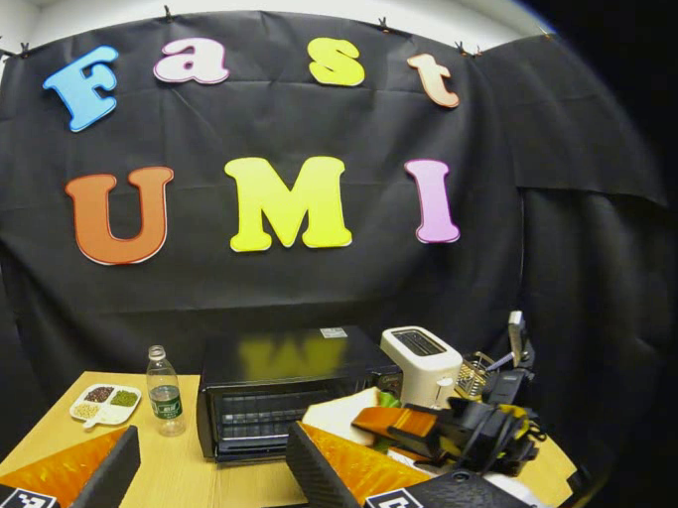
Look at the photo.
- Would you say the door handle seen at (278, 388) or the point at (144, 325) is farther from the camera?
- The farther one is the point at (144, 325).
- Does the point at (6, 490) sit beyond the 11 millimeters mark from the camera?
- yep
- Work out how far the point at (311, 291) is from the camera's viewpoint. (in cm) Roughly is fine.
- That's 85 centimeters.
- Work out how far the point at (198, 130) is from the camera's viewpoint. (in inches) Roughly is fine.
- Looks like 29 inches.
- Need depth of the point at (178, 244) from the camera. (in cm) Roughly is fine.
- 74 centimeters or so.
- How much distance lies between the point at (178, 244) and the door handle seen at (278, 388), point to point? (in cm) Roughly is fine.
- Estimated: 54 centimeters.
